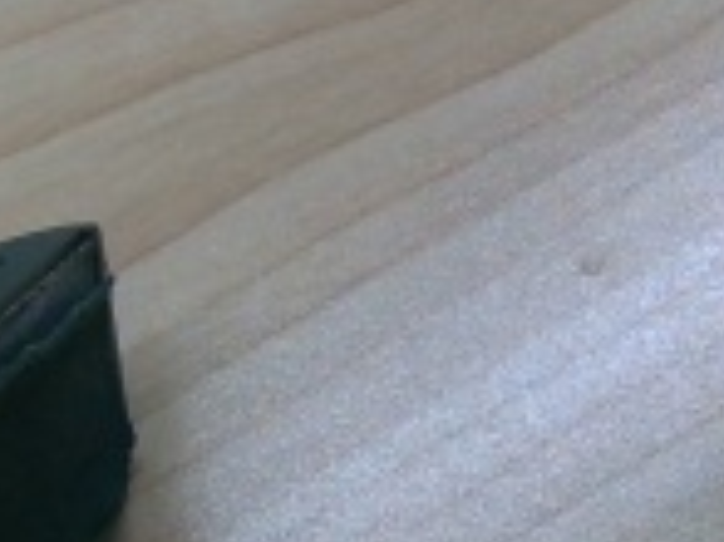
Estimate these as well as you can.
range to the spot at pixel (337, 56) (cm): 12.3
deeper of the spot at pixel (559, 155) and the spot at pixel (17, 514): spot at pixel (559, 155)
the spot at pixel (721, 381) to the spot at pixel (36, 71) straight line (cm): 8.2
